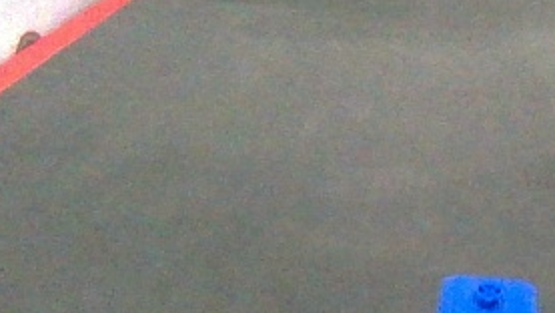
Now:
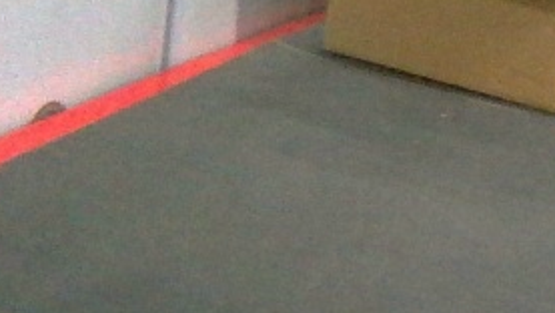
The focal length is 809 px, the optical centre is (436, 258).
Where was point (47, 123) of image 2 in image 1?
[29, 50]
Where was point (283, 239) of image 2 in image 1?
[275, 101]
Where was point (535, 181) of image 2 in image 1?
[491, 15]
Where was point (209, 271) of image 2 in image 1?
[218, 136]
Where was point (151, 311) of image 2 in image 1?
[179, 173]
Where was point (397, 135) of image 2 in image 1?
[353, 1]
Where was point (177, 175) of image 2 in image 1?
[163, 69]
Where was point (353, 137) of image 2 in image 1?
[313, 10]
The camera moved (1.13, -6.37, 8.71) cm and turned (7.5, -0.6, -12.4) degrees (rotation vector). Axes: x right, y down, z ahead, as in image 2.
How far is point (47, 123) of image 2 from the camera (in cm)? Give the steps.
Match in image 1: (29, 50)
Lens distortion: small
Without the rotation = (29, 50) rotated by (-7.5, 0.6, 12.4) degrees = (93, 82)
Parallax in x = 93 − 47 = 46 px
Pixels from centre = 93 − 436 = -343 px
Depth = (focal length × move right − pixels from centre × move ahead) / parallax = (809 × 1.13 − (-343) × 8.71) / 46 = (914.17 − (-2987.53)) / 46 = 3901.7 / 46 = 84.8 cm
